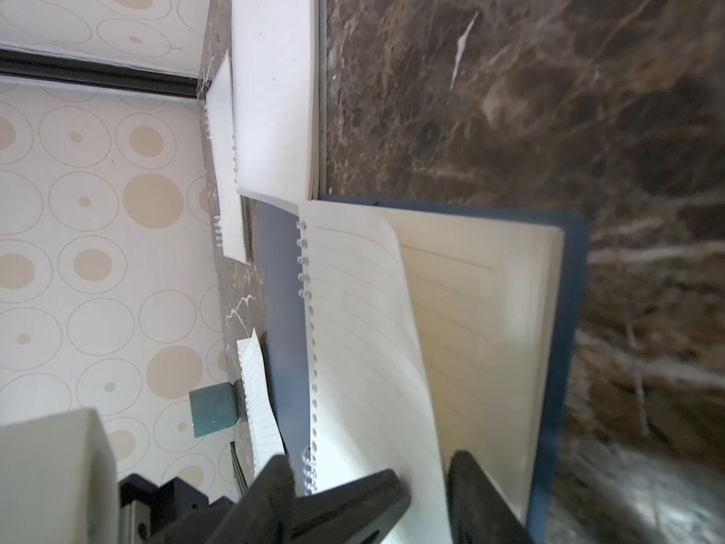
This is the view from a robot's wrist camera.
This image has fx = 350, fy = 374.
### From the wrist camera, does the page at column 219, row 95 show up left or right of the gripper? Tell me briefly.
Left.

### How far does the page at column 219, row 95 lie from the point of view of this shot? Tell me briefly.
The page at column 219, row 95 sits about 0.409 m away.

### vertical gripper-frame offset to the page at column 219, row 95? Tell me briefly.
Just 0.082 m up.

